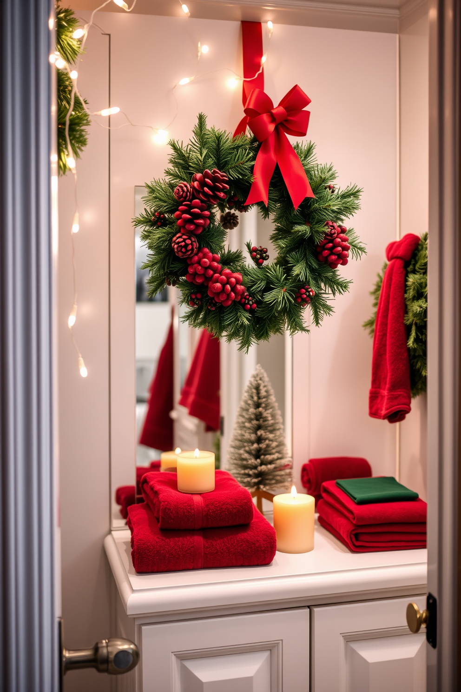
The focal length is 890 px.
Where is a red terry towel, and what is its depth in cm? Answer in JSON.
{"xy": [392, 338], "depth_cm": 176.3}
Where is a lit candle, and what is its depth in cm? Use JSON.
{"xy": [293, 522], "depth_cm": 163.7}
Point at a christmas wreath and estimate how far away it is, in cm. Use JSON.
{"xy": [213, 214], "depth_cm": 161.7}
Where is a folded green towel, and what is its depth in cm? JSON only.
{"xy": [376, 490], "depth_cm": 170.1}
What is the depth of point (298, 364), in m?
1.883
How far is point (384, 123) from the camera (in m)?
1.913
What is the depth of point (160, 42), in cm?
179.8
